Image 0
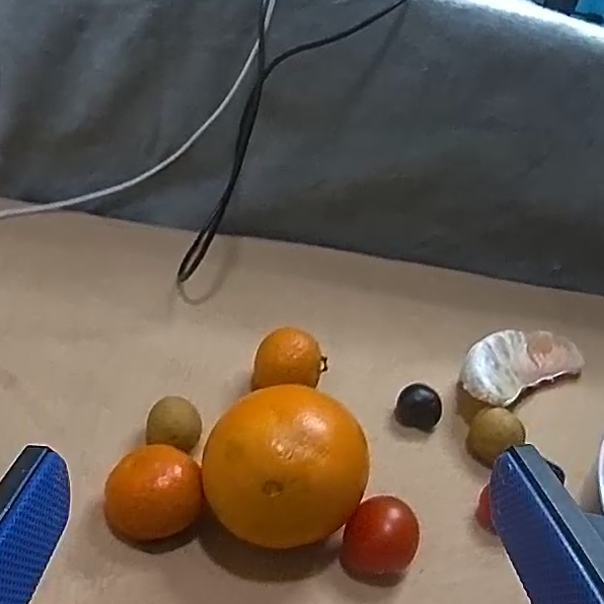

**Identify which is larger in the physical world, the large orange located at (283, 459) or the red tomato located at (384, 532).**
The large orange

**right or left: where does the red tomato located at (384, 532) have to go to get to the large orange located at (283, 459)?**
Left

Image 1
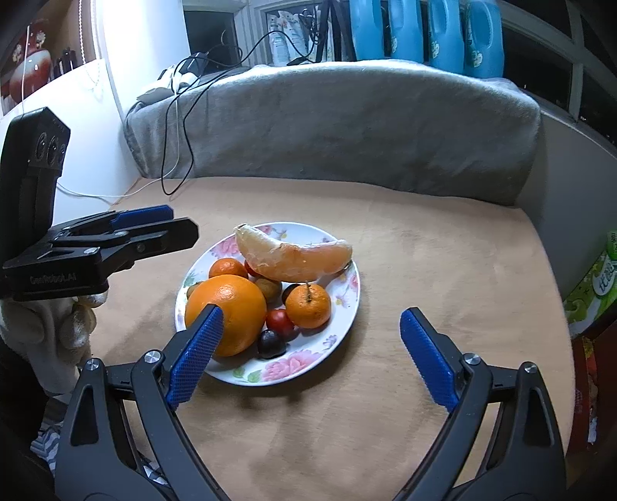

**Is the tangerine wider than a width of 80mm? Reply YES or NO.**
NO

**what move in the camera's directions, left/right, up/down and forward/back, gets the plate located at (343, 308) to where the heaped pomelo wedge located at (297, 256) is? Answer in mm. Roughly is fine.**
Left: 38mm / up: 42mm / forward: 19mm

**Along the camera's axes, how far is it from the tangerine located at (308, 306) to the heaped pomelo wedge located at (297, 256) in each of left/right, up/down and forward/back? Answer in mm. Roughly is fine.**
Left: 10mm / up: 36mm / forward: 32mm

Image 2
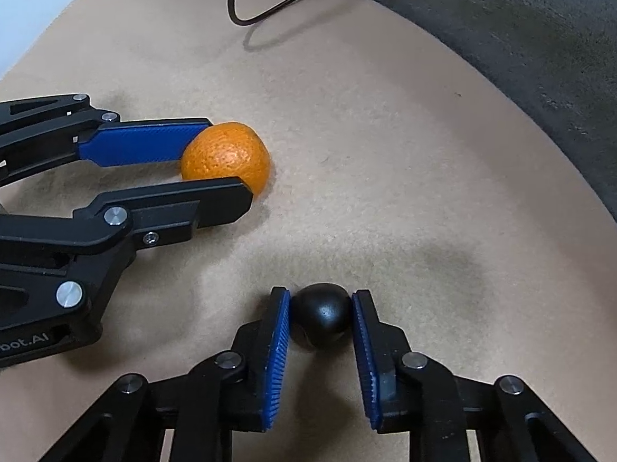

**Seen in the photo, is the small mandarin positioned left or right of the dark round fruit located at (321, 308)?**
Left

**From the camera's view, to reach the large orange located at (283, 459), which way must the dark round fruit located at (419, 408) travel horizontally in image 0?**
Left

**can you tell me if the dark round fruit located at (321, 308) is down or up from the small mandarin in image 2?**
Down

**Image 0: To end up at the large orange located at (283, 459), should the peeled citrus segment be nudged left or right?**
Left

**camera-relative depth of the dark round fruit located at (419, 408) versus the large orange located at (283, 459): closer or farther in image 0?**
Farther

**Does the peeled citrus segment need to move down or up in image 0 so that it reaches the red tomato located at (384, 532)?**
Down

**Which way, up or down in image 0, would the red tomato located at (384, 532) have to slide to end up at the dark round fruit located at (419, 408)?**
Up

